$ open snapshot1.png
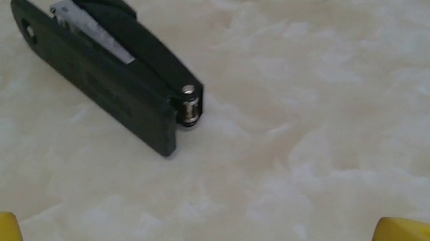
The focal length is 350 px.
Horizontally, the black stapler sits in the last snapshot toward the left.
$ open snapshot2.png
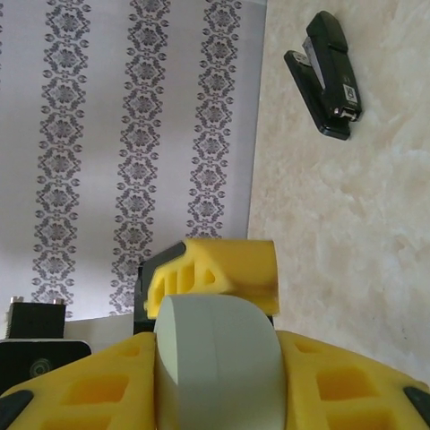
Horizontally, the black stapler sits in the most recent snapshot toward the right.
